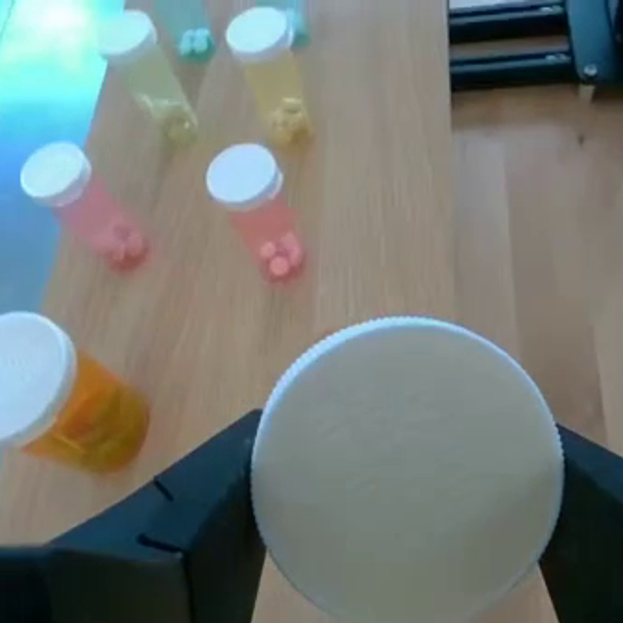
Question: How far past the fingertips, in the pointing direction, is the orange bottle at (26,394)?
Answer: 8.2 centimetres

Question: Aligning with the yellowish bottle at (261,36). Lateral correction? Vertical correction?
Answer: 4.8 centimetres left, then 8.9 centimetres up

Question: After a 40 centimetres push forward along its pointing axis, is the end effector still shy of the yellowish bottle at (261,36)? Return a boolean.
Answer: false

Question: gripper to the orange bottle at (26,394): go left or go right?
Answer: left

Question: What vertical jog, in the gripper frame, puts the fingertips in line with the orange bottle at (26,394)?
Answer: 2.9 centimetres down

